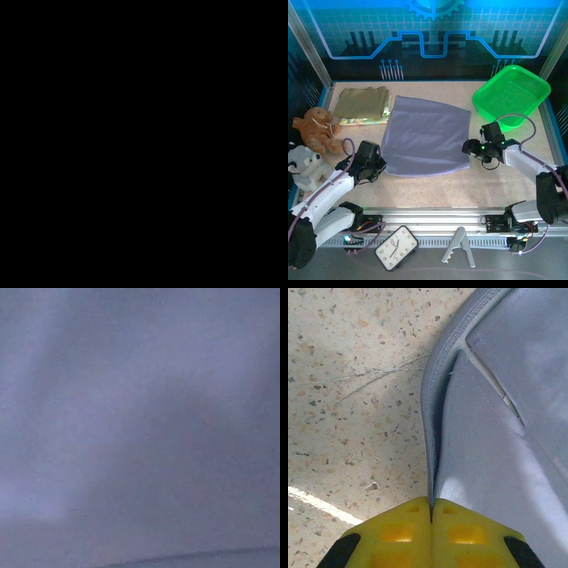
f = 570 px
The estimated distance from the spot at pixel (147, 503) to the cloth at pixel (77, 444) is 0.032 m.
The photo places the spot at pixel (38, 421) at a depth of 0.192 m.
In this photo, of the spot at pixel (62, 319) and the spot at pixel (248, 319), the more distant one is the spot at pixel (62, 319).
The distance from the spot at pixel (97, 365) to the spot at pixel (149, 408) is 0.023 m.
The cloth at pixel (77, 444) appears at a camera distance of 0.181 m.
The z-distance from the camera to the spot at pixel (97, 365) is 0.174 m.
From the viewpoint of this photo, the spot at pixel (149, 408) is 0.162 m away.
